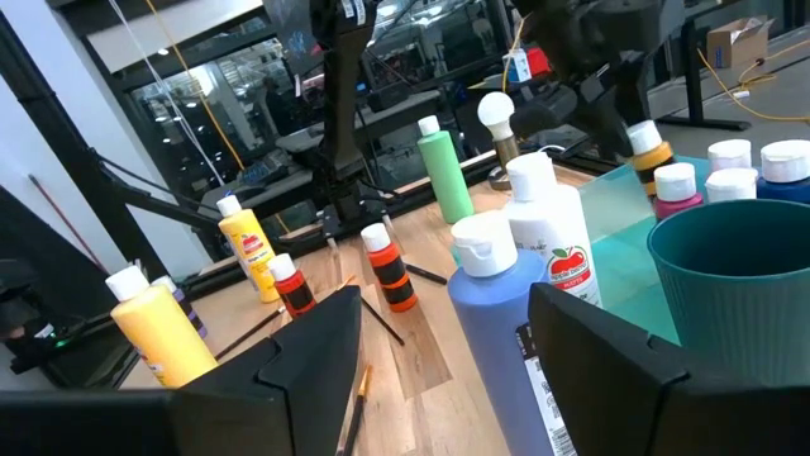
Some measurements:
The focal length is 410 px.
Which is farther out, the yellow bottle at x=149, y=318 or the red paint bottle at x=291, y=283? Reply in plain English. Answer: Of the two, the yellow bottle at x=149, y=318 and the red paint bottle at x=291, y=283, the farther is the red paint bottle.
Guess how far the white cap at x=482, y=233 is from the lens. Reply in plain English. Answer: Looking through the camera, the white cap at x=482, y=233 is about 18.9 cm away.
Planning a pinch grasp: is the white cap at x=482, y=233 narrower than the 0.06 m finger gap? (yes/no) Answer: Yes.
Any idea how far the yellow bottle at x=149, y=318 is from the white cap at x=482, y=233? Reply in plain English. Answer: The white cap at x=482, y=233 lies at a distance from the yellow bottle at x=149, y=318 of about 33.4 cm.
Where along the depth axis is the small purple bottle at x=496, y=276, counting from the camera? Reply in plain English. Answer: The z-distance from the camera to the small purple bottle at x=496, y=276 is 19.3 cm.
